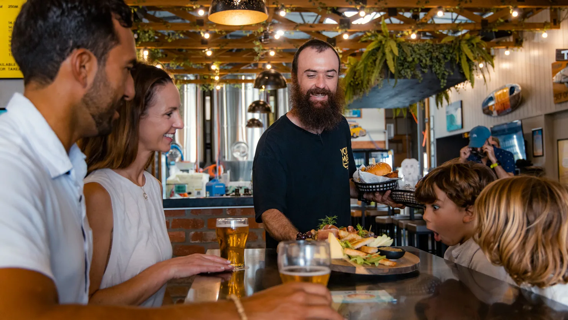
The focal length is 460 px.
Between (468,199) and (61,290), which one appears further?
(468,199)

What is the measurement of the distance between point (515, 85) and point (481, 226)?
24.0 ft

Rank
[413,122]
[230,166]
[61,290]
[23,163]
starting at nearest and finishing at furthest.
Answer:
[23,163], [61,290], [230,166], [413,122]

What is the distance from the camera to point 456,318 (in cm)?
93

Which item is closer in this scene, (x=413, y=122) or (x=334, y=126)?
(x=334, y=126)

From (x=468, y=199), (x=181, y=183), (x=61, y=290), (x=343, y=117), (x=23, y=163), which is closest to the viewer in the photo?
(x=23, y=163)

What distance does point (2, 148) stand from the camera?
733 millimetres

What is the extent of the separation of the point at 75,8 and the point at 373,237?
3.71 feet

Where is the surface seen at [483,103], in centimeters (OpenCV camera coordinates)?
(383, -108, 892)

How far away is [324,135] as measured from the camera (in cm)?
228

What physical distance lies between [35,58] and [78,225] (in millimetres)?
333

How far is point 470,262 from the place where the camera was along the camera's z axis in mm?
1797

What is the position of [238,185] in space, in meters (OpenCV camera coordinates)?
(-0.94, 0.53, 9.49)

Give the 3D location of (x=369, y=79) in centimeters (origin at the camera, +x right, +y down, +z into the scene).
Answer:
(95, -90, 516)

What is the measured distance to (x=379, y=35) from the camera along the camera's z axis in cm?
509

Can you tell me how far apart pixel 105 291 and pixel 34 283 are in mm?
676

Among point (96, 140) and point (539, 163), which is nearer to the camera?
point (96, 140)

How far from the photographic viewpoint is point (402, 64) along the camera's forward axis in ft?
16.6

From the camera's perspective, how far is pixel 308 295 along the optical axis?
754 millimetres

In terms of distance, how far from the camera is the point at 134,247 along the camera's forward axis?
1.49 meters

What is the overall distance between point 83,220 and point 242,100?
12.0 metres

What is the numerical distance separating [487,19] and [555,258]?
22.8ft

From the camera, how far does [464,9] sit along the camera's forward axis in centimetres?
738
